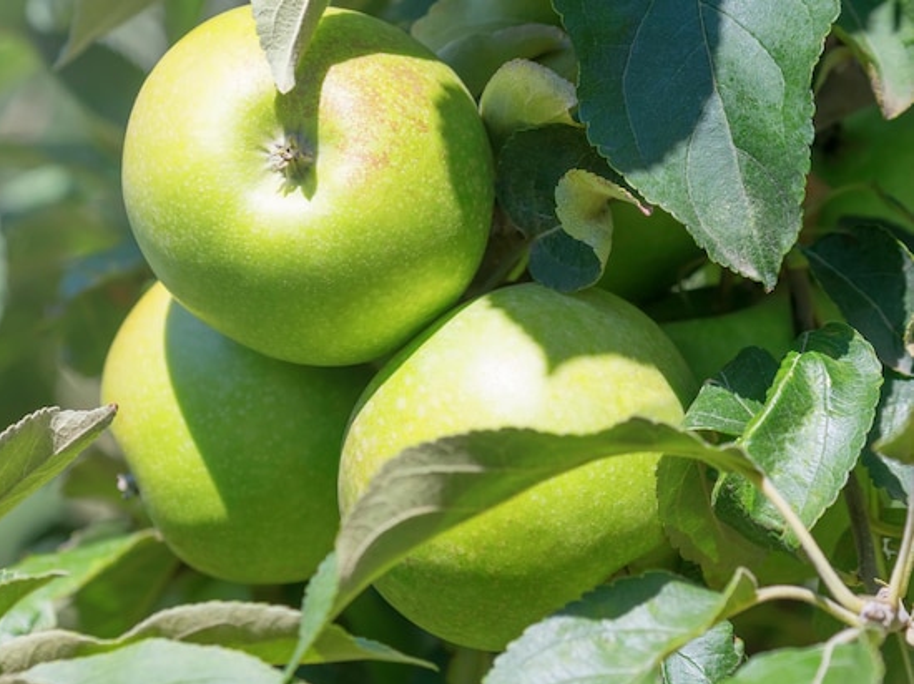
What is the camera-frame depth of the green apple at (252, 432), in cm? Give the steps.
Edges: (101, 394), (335, 491)
Actual size across the view: about 5.3 cm
Size in the image = sqrt((335 - 101)^2 + (491 - 394)^2) = 253 px
Focal length: about 3500 px
Depth = focal length * actual size / size in the image = 3500 * 5.3 / 253 = 73.3 cm
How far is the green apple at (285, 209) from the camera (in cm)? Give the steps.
Edges: (122, 186), (493, 186)
Actual size across the view: about 7.3 cm
Size in the image = 493 - 122 = 371 px
Depth = focal length * actual size / size in the image = 3500 * 7.3 / 371 = 68.9 cm
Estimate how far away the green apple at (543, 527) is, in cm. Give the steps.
Edges: (500, 288), (500, 650)
Actual size across the view: about 7.0 cm
Size in the image = 650 - 288 = 362 px
Depth = focal length * actual size / size in the image = 3500 * 7.0 / 362 = 67.7 cm
